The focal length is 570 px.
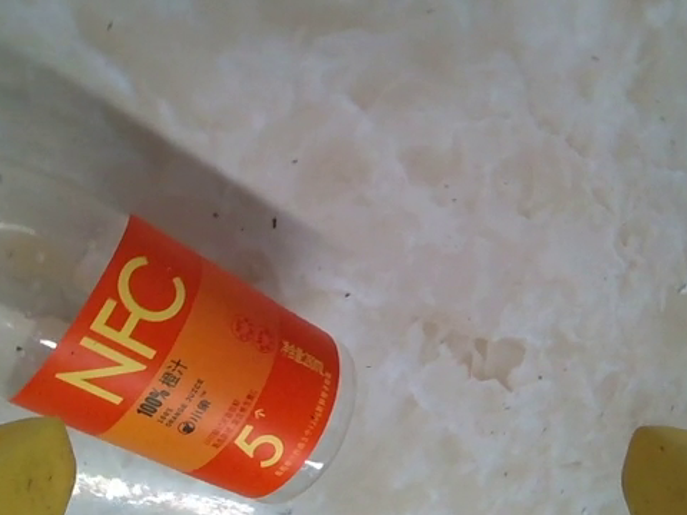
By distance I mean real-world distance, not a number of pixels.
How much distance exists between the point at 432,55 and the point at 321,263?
97 mm

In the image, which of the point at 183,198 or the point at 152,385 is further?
the point at 183,198

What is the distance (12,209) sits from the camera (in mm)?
164

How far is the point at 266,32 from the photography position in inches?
7.62

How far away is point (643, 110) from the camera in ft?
1.008

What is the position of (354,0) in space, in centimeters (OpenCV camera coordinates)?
(0.4, -9.6, 20.7)

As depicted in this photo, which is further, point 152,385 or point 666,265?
point 666,265

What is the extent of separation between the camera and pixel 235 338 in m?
0.150

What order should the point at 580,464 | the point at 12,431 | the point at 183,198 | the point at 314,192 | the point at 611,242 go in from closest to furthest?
the point at 12,431
the point at 183,198
the point at 314,192
the point at 611,242
the point at 580,464

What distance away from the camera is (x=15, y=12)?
15.6cm

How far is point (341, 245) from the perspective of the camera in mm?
228

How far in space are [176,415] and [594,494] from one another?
1.073 ft

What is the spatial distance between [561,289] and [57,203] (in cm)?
24.8

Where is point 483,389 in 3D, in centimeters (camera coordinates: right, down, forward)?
(7.2, 6.8, 29.1)

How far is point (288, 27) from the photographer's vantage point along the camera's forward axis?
0.646 feet

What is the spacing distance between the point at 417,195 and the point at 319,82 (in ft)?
0.215

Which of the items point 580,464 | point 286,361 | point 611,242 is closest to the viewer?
point 286,361

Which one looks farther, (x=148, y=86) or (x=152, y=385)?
(x=148, y=86)

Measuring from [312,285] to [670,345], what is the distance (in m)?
0.282

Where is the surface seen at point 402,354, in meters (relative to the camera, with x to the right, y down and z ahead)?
(0.027, 0.044, 0.258)

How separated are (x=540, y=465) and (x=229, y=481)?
0.233m

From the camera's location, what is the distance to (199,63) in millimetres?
185

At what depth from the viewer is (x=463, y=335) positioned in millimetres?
275
